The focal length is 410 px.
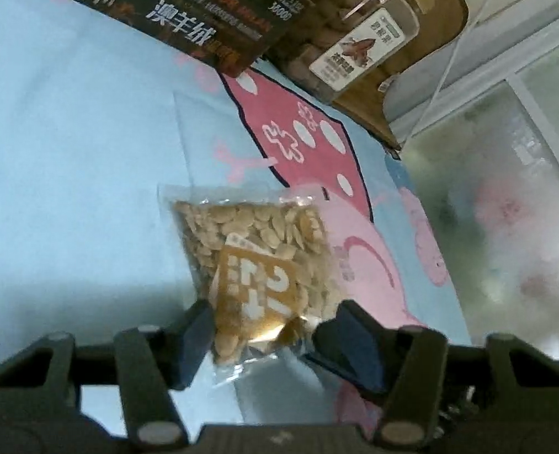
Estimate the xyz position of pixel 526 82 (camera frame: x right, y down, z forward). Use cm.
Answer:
(41.9, -24.2, 57.6)

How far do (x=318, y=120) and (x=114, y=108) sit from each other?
25.5 centimetres

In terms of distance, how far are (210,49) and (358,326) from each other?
0.722ft

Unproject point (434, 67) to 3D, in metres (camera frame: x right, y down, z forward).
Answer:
(0.277, -0.282, 0.658)

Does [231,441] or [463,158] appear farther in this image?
[463,158]

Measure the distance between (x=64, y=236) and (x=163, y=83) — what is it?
0.406 ft

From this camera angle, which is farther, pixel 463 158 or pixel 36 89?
pixel 463 158

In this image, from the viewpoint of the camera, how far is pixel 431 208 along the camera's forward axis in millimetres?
666

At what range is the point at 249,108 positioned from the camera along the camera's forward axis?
0.943 ft

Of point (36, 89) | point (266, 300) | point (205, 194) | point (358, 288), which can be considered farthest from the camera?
point (358, 288)

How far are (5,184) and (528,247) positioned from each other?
25.60 inches

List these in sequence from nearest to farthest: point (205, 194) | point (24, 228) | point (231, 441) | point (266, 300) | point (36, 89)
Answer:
point (231, 441), point (24, 228), point (36, 89), point (266, 300), point (205, 194)

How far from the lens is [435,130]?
0.674 metres

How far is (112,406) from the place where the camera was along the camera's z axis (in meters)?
0.112

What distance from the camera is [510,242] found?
22.61 inches

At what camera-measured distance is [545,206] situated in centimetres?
54.2

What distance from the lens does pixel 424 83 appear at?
2.208 feet

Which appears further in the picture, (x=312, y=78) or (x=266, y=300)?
(x=312, y=78)

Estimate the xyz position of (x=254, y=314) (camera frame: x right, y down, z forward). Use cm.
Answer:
(-1.1, 3.7, 17.1)

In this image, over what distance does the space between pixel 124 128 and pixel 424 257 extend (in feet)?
1.251

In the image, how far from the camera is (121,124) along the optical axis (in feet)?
0.580

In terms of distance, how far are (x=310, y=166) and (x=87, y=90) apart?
19.2 cm

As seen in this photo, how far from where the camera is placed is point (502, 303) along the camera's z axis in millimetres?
569
